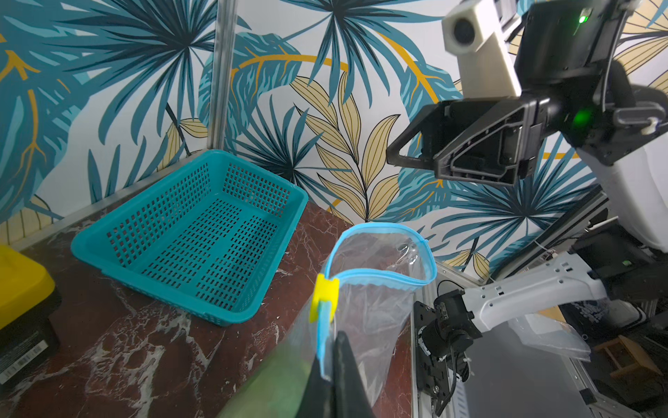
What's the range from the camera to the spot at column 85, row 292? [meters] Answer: approximately 0.366 meters
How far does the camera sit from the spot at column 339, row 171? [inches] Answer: approximately 29.0 inches
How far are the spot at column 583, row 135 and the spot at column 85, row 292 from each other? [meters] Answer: approximately 0.685 meters
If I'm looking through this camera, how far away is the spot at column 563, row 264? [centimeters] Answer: approximately 39.1 centimeters
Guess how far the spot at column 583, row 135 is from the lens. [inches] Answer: approximately 9.4 inches
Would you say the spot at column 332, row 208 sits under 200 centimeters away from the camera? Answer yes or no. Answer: yes
